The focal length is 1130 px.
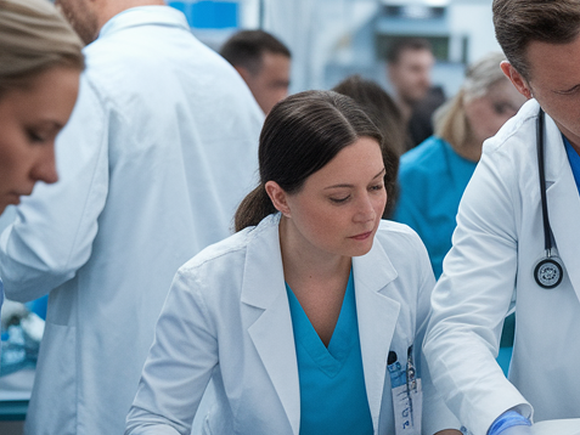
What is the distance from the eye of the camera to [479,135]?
10.7ft

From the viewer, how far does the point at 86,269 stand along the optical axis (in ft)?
7.55

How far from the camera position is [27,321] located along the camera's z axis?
3327mm

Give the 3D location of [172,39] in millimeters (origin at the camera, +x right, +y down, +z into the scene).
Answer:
(-244, -374, 2441)

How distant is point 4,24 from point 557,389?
1.13 metres

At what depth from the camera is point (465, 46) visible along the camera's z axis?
10.1 m

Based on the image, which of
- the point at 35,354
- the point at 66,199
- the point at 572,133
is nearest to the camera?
the point at 572,133

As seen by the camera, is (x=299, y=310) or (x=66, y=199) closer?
(x=299, y=310)

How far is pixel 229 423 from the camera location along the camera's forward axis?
6.14 feet

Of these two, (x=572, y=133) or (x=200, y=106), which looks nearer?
(x=572, y=133)

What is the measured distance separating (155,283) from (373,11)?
8.01 m

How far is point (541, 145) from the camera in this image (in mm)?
1841

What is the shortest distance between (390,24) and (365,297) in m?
8.27

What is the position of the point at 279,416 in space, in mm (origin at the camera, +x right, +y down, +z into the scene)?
(-17, 319, 1804)

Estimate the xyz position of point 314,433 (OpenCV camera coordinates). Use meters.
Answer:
(0.04, 0.35, 1.83)

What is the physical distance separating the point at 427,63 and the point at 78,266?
362 cm

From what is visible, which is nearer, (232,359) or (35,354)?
(232,359)

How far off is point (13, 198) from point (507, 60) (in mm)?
958

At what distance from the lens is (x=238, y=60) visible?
152 inches

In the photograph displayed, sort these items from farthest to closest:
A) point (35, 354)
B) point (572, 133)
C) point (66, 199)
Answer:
point (35, 354), point (66, 199), point (572, 133)

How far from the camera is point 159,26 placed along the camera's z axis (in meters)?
2.46

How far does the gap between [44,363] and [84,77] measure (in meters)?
0.58

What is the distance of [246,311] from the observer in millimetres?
1809
